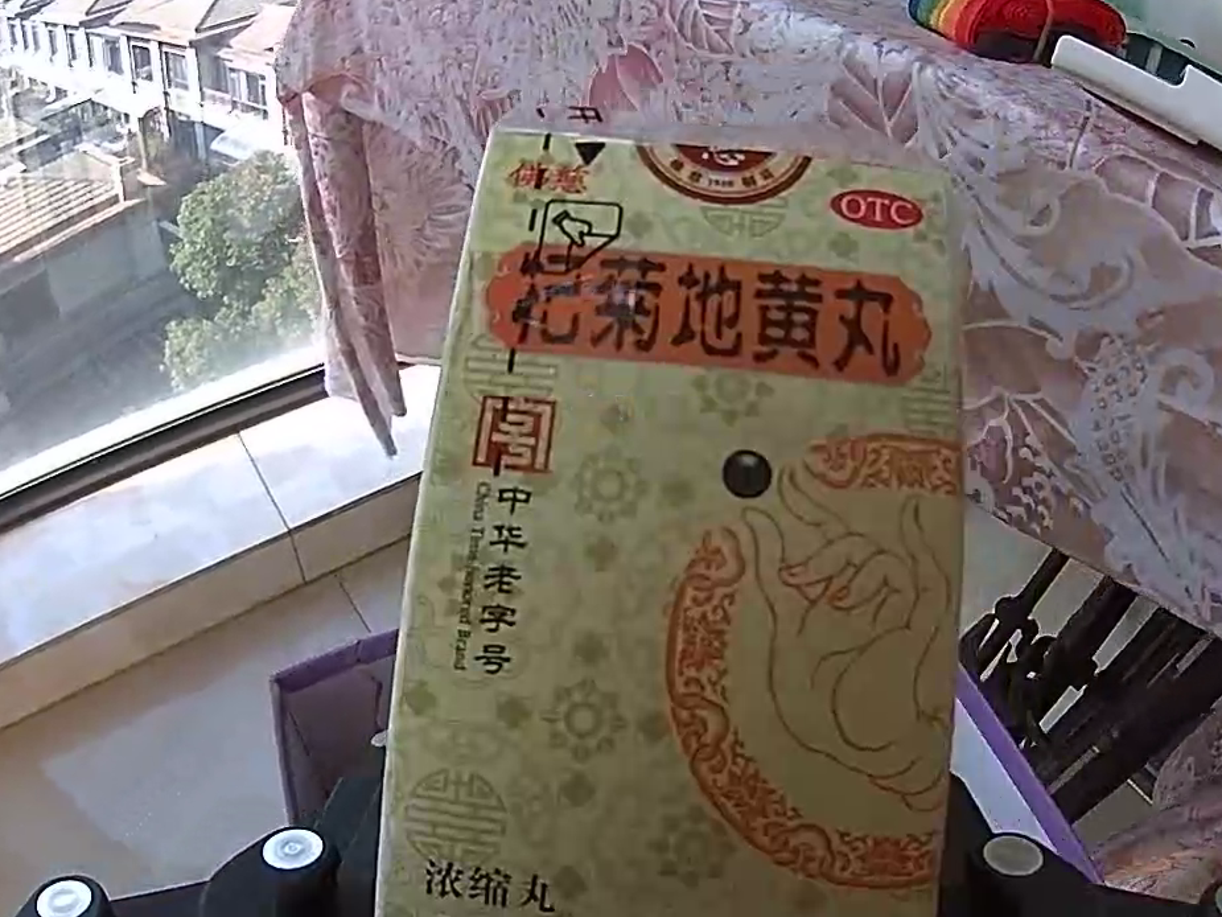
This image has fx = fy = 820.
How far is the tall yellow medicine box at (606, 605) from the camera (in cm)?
7.3
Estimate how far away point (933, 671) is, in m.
0.07
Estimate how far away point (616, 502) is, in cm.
7.0
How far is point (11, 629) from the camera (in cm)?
69.3
